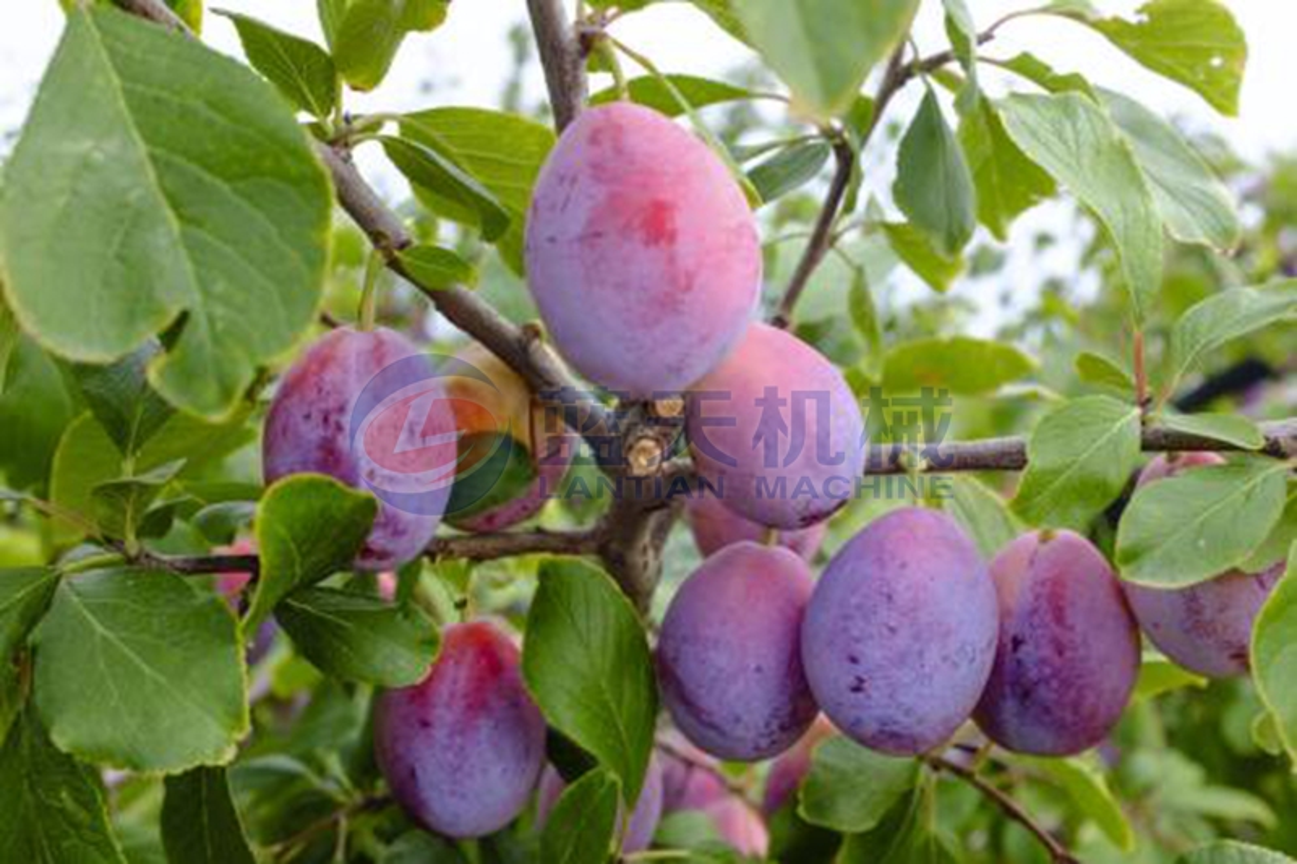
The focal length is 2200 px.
Q1. Is the green leaf @ <592, 668> more than 1.2 centimeters in width?
[A] No
[B] Yes
A1. B

Q2. How wide should I open the fingers to get around the reddish plum @ <641, 252>?
[A] 4.2 centimeters
[B] 1.8 centimeters
[C] 1.2 centimeters
[D] 2.8 centimeters
A2. A

Q3. What is the longest dimension of the green leaf @ <592, 668>?
[A] 2.5 centimeters
[B] 10.6 centimeters
[C] 5.1 centimeters
A3. C

Q4. please estimate depth for the reddish plum @ <641, 252>
[A] 25.9 centimeters
[B] 39.8 centimeters
A4. B

